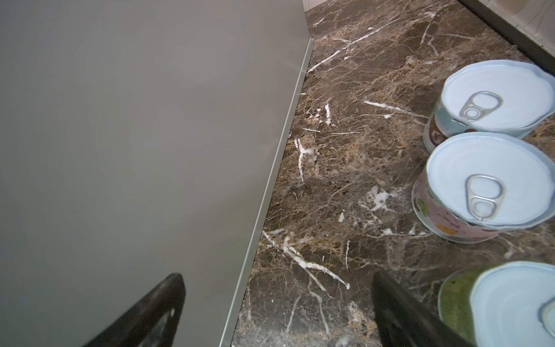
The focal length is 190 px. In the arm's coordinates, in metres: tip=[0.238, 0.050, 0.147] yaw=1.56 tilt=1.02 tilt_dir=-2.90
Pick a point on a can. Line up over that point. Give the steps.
Can: at (498, 95)
Spot straight below the gripper: (325, 284)
Offset right in the picture: about 0.176 m
Offset up in the picture: about 0.132 m
Picture right, in the arm's axes = (cos(yaw), sin(yaw)) = (cos(1.56), sin(1.56)) = (0.011, 1.000)
Picture up, in the arm's axes = (-sin(yaw), cos(yaw)) = (-1.000, 0.011)
Move = offset right * picture right + offset up * picture up = 0.176 * (0.011, 1.000) + 0.132 * (-1.000, 0.011) = (-0.130, 0.177) m
Target = tip + move = (0.238, 0.050) + (-0.130, 0.177) = (0.108, 0.227) m
Distance to move = sqrt((-0.130)^2 + 0.177^2) = 0.220 m
Lined up already (within 0.02 m)? 0.220 >= 0.02, so no
